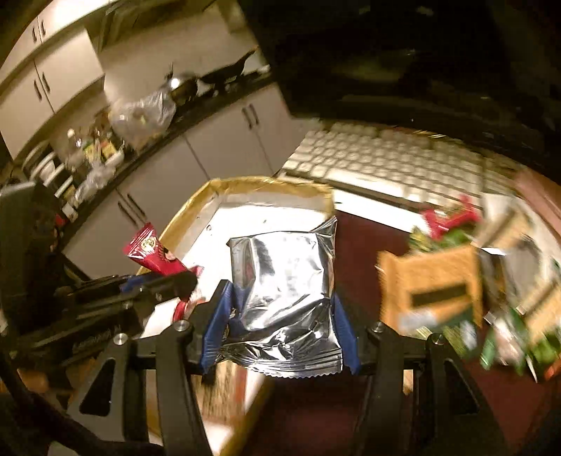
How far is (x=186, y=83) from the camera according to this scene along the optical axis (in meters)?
0.863

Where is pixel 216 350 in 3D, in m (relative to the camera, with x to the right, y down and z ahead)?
(-0.026, 0.049, 0.077)

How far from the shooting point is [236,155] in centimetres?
106.9

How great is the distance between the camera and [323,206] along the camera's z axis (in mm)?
237

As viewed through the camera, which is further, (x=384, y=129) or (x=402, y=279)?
(x=384, y=129)

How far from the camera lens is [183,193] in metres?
0.928

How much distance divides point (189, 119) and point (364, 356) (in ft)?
3.371

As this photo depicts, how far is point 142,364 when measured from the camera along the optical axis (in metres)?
0.060

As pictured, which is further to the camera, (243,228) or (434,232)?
(243,228)

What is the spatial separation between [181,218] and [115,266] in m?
0.813

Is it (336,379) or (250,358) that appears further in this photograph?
(336,379)

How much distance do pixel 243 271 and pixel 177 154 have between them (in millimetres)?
916

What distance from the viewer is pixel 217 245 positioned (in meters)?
0.273

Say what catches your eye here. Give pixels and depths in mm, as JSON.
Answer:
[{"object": "dark red mat", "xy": [357, 246], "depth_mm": 215}, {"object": "crinkled silver foil pouch", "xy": [284, 280], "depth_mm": 109}]

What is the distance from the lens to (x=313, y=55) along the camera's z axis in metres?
0.237

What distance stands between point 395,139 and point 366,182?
0.094 metres

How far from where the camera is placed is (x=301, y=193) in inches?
9.64

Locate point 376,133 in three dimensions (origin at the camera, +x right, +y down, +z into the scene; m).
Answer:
(0.144, -0.146, 0.272)
